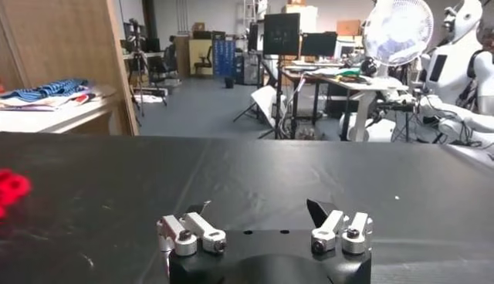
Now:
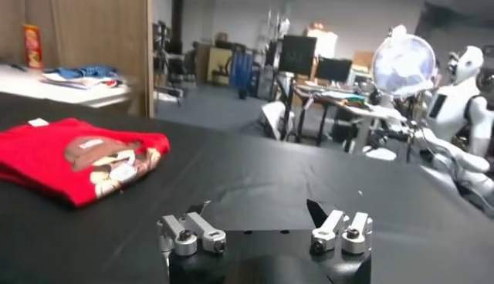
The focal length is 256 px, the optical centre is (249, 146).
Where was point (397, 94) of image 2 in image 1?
[391, 61]
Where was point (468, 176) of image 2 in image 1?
[478, 137]
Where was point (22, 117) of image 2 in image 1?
out of view
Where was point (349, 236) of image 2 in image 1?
on the gripper
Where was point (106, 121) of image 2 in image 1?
[76, 148]
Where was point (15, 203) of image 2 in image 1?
out of view
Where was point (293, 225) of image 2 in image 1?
hidden
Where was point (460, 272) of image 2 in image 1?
out of view
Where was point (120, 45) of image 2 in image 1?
[88, 53]
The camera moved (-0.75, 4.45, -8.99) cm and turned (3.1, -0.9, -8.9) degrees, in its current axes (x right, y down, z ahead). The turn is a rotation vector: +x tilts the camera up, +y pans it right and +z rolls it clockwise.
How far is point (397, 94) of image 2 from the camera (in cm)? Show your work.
Same point in image 1: (391, 61)
Lens distortion: small
Without the rotation = (391, 61) rotated by (-3.1, 0.9, 8.9) degrees = (405, 98)
Parallax in x = 405 − 397 = 8 px, too small to triangulate
Depth by eye ≈ 148.8 cm
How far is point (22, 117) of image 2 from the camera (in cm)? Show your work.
Same point in image 1: out of view, so can't triangulate
Depth by eye ≈ 64.5 cm
